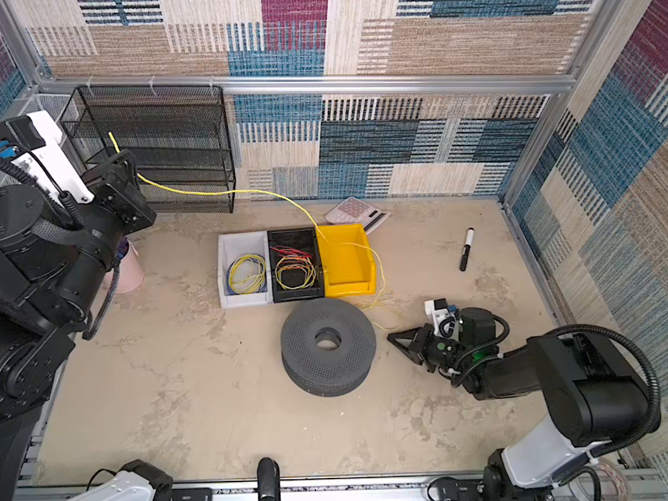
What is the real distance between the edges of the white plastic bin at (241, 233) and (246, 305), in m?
0.19
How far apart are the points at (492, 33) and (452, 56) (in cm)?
8.6
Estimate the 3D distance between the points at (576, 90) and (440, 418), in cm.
80.7
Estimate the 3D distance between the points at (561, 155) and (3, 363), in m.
1.18
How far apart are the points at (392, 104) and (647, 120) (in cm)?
50.2
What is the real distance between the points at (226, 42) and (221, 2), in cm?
8.2
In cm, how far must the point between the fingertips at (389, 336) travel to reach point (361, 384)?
12.2
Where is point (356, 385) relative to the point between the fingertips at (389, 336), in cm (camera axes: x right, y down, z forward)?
-7.9, 9.5, -4.3
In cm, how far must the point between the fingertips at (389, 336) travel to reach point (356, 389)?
13.7
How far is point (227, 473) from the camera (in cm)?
78.3
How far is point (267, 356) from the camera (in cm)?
93.0
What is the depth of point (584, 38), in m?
0.92
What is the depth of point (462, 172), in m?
1.22
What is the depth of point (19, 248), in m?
0.30
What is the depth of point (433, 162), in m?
1.20
